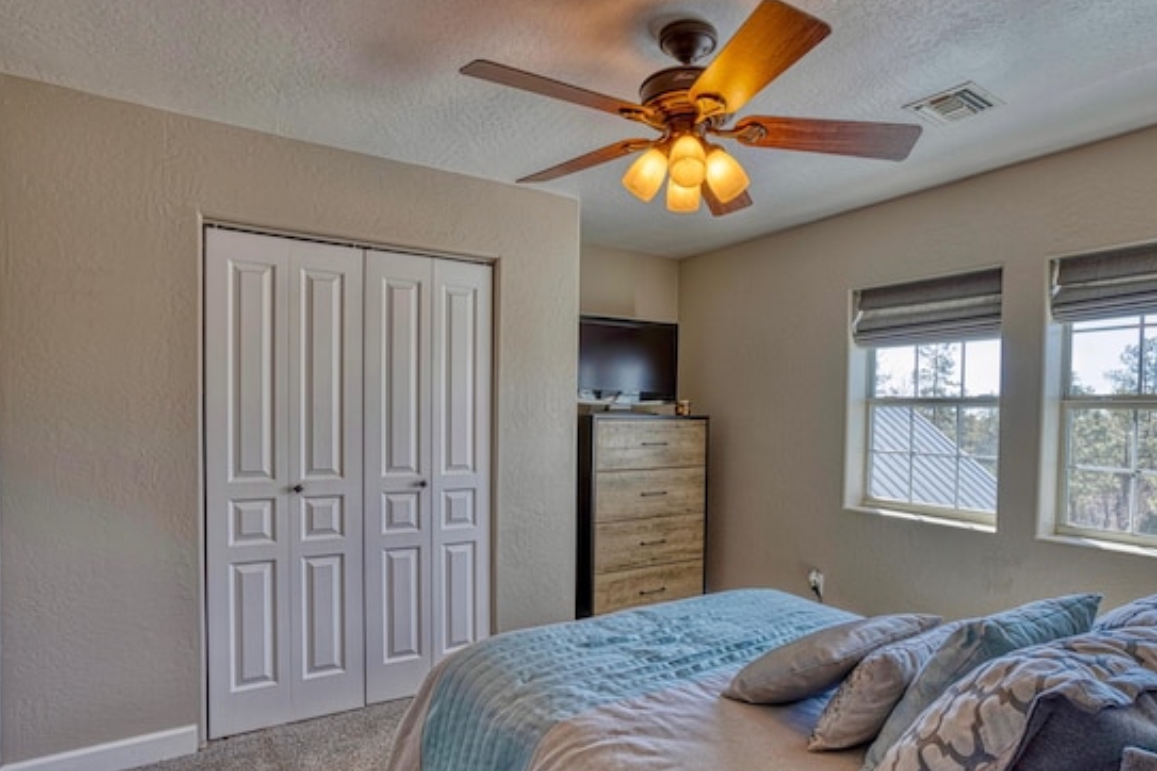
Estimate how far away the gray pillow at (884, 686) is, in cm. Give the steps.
Opposite edges: (808, 749), (960, 624)
Actual size: about 41.4 cm
Size in the image = sqrt((960 - 808)^2 + (749 - 624)^2) = 197 px
Focal length: about 680 px
Distance = focal length * actual size / size in the image = 680 * 41.4 / 197 = 142.9 cm
